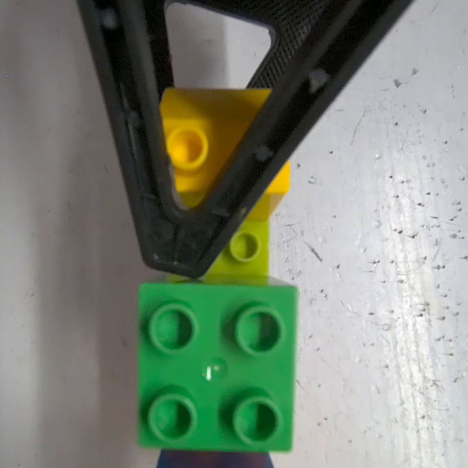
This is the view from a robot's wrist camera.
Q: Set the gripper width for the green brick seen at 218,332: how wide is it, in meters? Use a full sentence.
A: From the image, the width of the green brick seen at 218,332 is estimated at 0.033 meters.
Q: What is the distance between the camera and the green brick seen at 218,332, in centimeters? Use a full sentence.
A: The green brick seen at 218,332 is at a depth of 7.9 centimeters.
